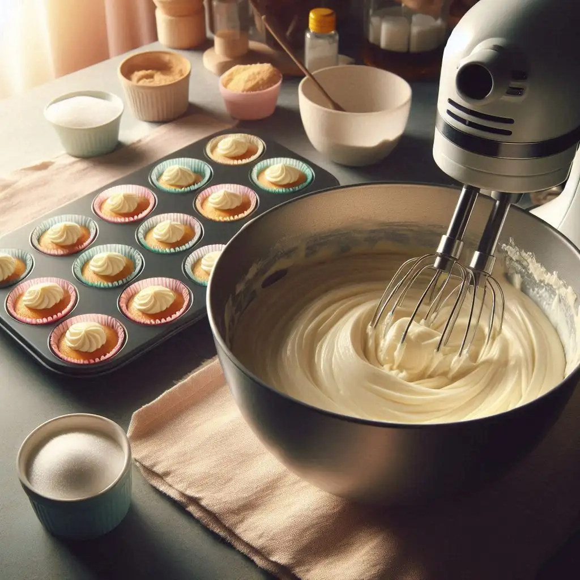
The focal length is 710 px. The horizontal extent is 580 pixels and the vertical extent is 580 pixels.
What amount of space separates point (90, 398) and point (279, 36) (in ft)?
2.07

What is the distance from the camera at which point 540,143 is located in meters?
0.49

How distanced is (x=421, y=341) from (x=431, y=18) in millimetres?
741

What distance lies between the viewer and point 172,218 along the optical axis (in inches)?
39.6

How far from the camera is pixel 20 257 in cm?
93

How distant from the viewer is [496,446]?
506mm

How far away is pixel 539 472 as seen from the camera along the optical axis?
0.66 metres

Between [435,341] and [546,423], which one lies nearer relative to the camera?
[546,423]

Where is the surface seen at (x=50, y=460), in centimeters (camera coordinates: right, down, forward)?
(-21, 15, 62)

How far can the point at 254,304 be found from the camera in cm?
73

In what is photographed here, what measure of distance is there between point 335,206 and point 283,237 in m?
0.06

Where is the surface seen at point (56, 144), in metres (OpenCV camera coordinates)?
(-0.38, -0.24, 1.15)

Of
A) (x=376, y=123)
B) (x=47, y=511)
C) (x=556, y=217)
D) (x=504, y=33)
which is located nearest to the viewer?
(x=504, y=33)

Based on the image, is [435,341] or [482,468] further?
[435,341]

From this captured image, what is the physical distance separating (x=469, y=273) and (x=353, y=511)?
0.78ft

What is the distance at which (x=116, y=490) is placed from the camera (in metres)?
0.60

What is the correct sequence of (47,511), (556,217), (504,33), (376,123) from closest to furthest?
(504,33), (47,511), (556,217), (376,123)

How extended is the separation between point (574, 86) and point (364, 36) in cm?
88

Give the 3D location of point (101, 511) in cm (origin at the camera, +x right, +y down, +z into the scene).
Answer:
(-16, 19, 61)

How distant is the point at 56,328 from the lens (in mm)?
819

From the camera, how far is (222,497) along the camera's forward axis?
651 mm

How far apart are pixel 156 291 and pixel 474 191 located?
17.2 inches

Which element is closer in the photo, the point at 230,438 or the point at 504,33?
the point at 504,33
